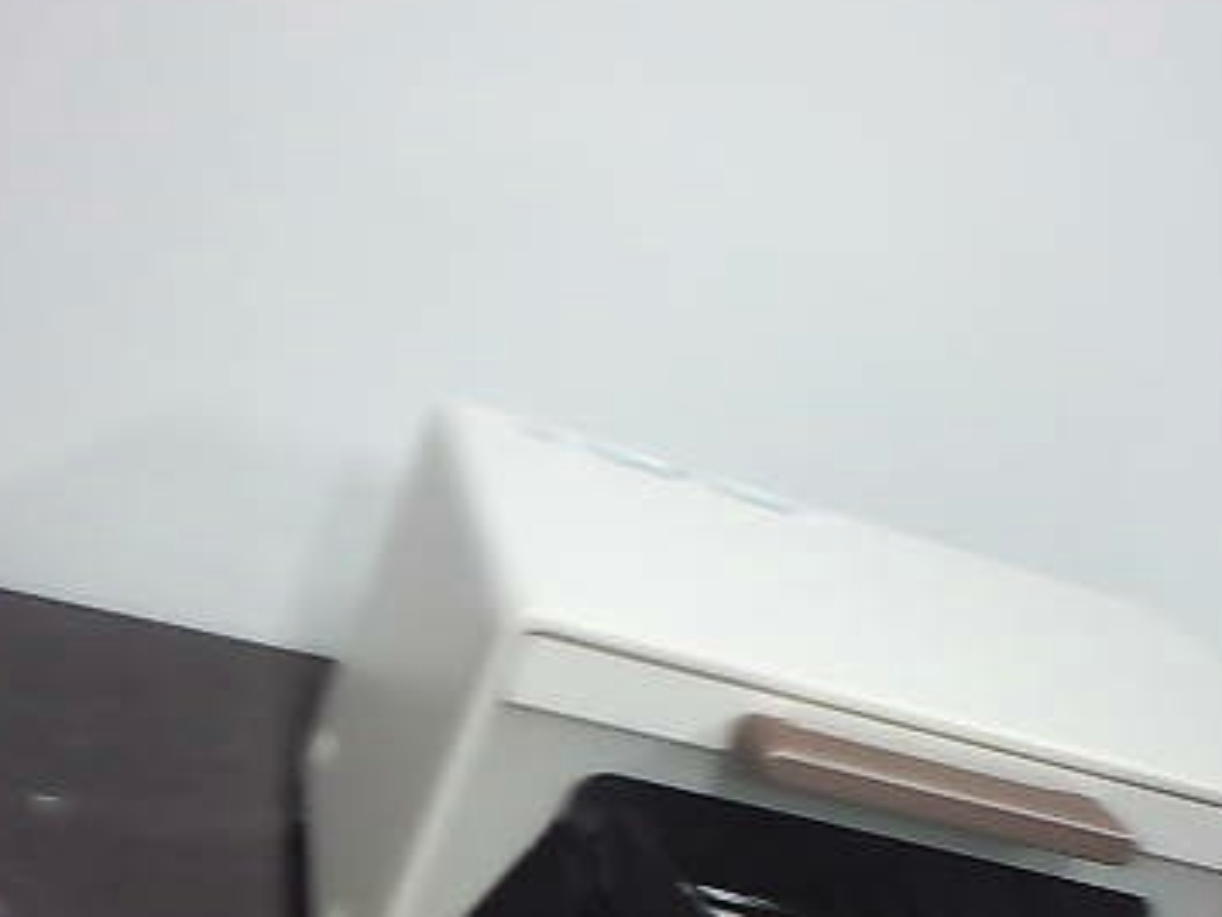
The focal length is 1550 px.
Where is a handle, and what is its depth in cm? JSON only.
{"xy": [815, 760], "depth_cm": 45.1}
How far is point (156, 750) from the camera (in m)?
0.713
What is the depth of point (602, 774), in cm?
47.3
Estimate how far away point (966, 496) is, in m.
0.918
